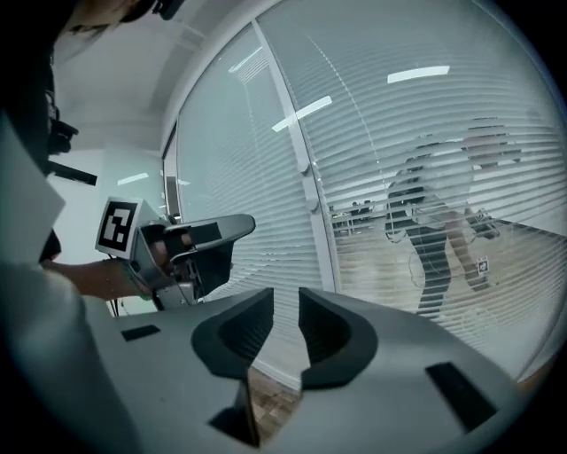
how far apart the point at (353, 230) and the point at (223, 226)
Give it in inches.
Approximately 11.3in.

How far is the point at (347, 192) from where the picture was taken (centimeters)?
Approximately 30.4cm.

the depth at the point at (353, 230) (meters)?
Approximately 0.307m.

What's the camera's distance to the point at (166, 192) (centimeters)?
Approximately 159.8cm.

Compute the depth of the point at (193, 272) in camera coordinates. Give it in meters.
Approximately 0.148m.

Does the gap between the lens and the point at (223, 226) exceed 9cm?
Yes.

